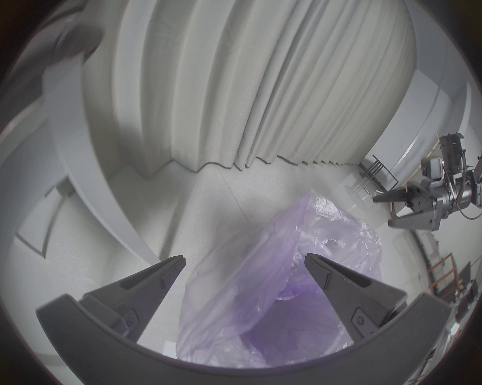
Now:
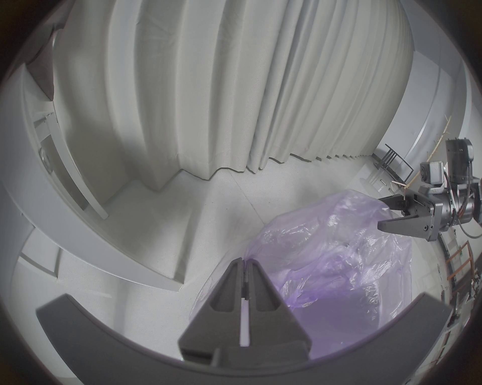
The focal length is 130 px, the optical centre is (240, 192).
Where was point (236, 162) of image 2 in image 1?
[224, 158]
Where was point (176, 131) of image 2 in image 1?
[172, 123]
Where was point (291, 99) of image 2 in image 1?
[282, 104]
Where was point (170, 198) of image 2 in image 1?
[160, 187]
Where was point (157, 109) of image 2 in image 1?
[156, 101]
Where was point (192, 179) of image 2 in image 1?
[181, 170]
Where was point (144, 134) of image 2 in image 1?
[142, 123]
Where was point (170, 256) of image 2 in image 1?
[155, 239]
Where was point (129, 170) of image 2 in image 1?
[122, 156]
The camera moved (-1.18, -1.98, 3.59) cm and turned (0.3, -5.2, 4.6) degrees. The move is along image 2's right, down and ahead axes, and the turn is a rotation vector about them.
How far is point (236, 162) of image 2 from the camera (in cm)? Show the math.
Match in image 1: (224, 158)
Lens distortion: small
Without the rotation = (224, 158) rotated by (-0.3, 5.2, -4.6) degrees = (233, 160)
Disparity in x = 233 - 236 = -3 px, too small to triangulate
Estimated depth ≈ 57.9 cm
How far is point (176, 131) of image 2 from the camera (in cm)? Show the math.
Match in image 1: (172, 123)
Lens distortion: too large to triangulate
Estimated depth ≈ 42.7 cm
